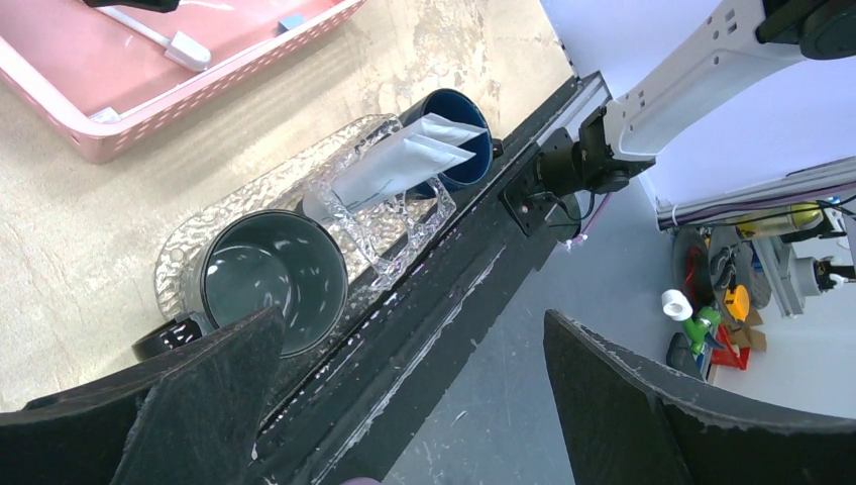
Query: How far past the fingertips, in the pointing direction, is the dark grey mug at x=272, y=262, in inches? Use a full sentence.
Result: Measured along the approach axis, the fingertips are short of the dark grey mug at x=272, y=262 by 5.1 inches.
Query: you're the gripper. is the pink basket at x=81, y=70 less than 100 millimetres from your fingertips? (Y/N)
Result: N.
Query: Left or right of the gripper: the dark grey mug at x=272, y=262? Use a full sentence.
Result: For alignment with the dark grey mug at x=272, y=262, the direction of travel is left.
